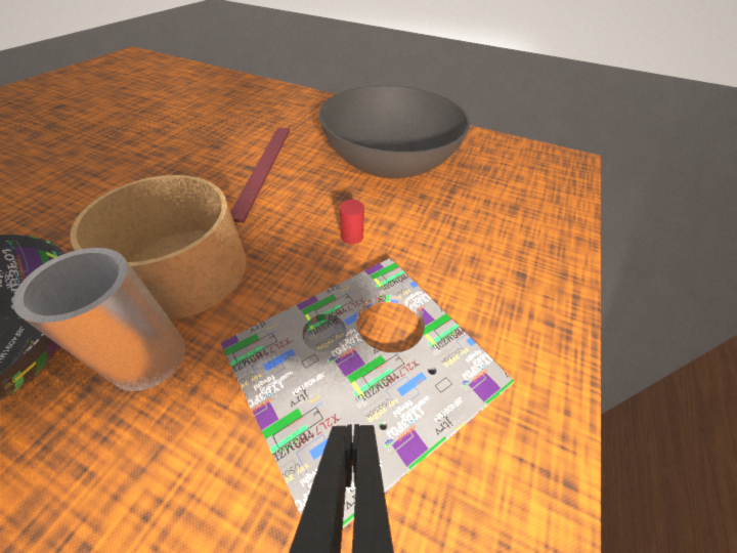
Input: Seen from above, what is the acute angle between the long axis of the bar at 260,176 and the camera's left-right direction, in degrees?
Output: 85°
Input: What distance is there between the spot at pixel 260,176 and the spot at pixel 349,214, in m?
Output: 0.16 metres
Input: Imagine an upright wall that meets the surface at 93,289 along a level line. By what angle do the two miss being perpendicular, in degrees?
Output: 90°
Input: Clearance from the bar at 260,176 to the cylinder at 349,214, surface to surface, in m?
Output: 0.10 metres
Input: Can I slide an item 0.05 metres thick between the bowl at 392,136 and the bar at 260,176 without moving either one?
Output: yes
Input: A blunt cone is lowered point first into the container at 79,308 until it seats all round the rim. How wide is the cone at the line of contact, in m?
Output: 0.04 metres
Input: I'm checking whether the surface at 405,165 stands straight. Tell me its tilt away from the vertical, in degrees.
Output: 23°
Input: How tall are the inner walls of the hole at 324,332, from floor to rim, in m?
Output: 0.01 metres
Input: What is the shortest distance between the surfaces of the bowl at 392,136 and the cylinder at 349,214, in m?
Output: 0.06 metres
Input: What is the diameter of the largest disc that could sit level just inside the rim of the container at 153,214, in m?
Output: 0.10 metres
